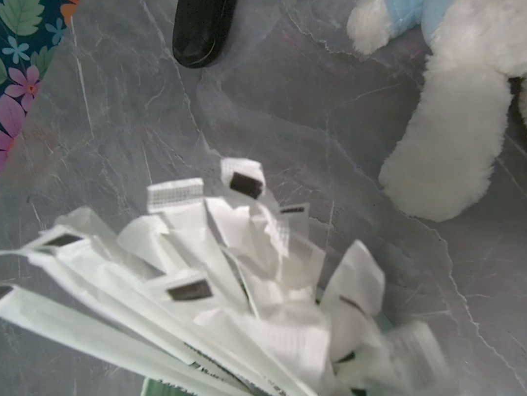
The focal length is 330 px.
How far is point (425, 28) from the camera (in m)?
0.237
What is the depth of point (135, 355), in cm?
11.1
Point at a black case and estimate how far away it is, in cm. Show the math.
Pixel: (212, 3)
Opposite edges: (178, 0), (233, 11)
Size in pixels = sqrt((233 - 178)^2 + (11 - 0)^2) = 56 px
Actual size ≈ 6.0 cm
Depth = focal length * actual size / size in pixels = 330 * 6.0 / 56 = 35.4 cm
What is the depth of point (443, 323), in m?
0.253
